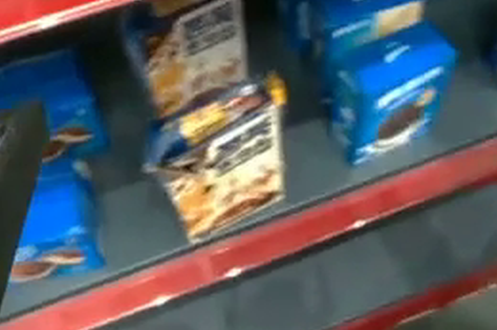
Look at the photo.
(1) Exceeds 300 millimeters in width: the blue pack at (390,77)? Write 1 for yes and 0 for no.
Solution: 0
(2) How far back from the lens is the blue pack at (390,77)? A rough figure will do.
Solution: 55 centimeters.
